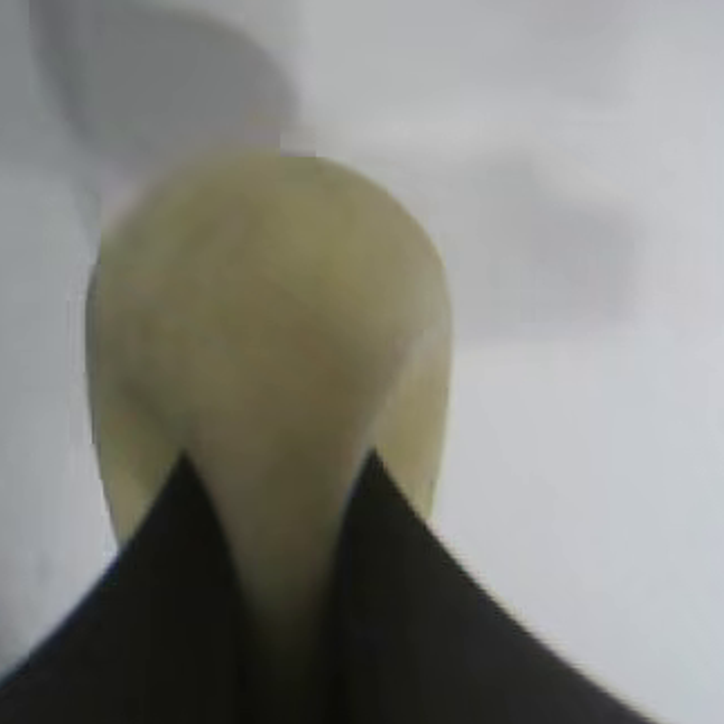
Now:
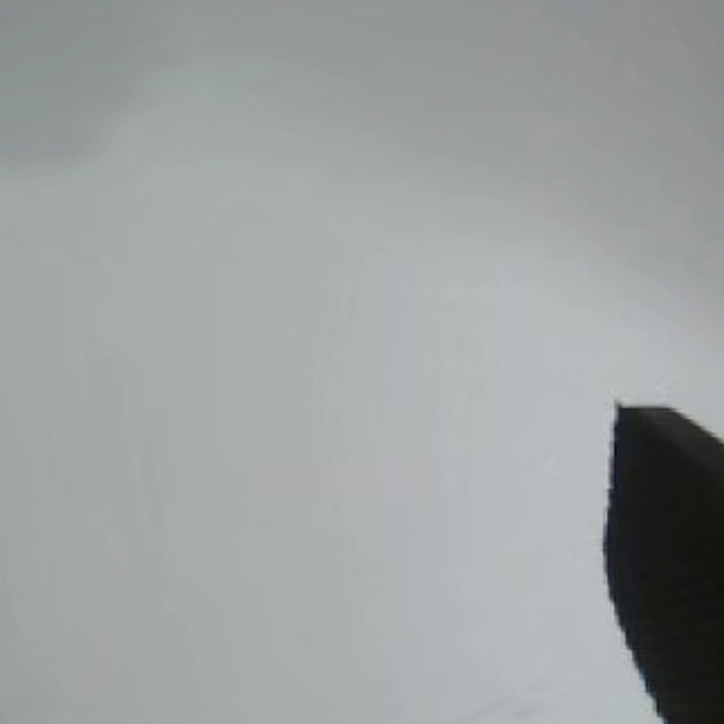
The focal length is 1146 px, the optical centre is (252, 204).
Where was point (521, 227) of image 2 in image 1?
[717, 71]
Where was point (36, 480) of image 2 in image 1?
[52, 476]
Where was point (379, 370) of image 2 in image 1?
[509, 309]
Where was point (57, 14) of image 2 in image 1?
out of view
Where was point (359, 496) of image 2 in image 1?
[496, 497]
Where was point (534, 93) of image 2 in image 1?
out of view
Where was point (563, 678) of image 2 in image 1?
out of view
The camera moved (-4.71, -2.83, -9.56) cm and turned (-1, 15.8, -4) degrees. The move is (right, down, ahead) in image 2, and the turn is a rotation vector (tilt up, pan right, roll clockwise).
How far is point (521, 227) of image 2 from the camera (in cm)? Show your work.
Same point in image 1: (717, 71)
Lens distortion: small
With the camera's turn undone = (717, 71) rotated by (1, -15.8, 4) degrees = (387, 80)
Shift in y = 80 - 227 = -147 px
Pixels from centre = 80 - 204 = -124 px
Depth = (focal length * move down - pixels from centre * move ahead) / shift = (1146 * (-2.83) - (-124) * (-9.56)) / (-147) = (-3243.18 - 1185.44) / (-147) = -4428.62 / (-147) = 30.1 cm
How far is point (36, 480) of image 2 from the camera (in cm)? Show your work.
Same point in image 1: (52, 476)
Lens distortion: small
With the camera's turn undone = (52, 476) rotated by (1, -15.8, 4) degrees = (-318, 452)
Shift in x = -318 - 36 = -354 px
Pixels from centre = -318 - 252 = -570 px
Depth = (focal length * move right - pixels from centre * move ahead) / shift = (1146 * (-4.71) - (-570) * (-9.56)) / (-354) = (-5397.66 - 5449.2) / (-354) = -10846.86 / (-354) = 30.6 cm
